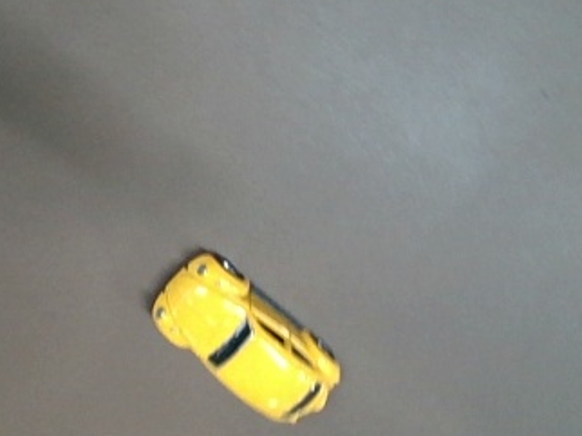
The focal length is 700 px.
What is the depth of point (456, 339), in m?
0.37
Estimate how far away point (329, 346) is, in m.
0.37
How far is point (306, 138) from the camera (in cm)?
33.5
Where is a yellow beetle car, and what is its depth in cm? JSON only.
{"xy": [210, 308], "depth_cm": 33.8}
